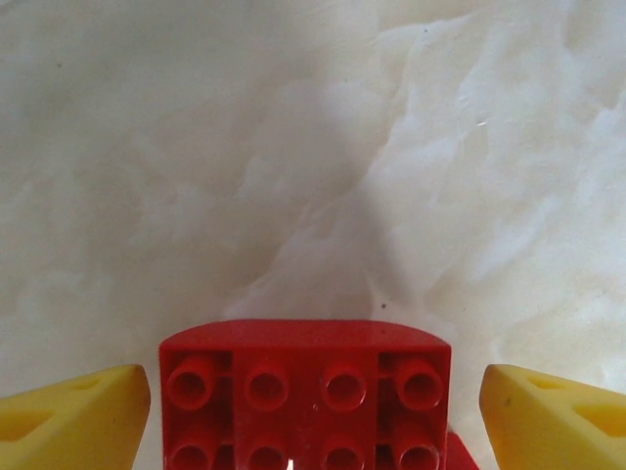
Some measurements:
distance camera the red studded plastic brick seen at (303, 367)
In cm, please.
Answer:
approx. 8.1 cm
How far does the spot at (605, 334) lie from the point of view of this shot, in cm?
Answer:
approx. 10.3 cm
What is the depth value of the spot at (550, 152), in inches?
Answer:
approx. 3.9 in
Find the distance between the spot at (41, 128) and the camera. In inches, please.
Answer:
approx. 3.8 in
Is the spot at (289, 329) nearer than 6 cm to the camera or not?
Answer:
no
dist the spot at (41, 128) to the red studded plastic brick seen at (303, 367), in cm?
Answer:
approx. 8.8 cm
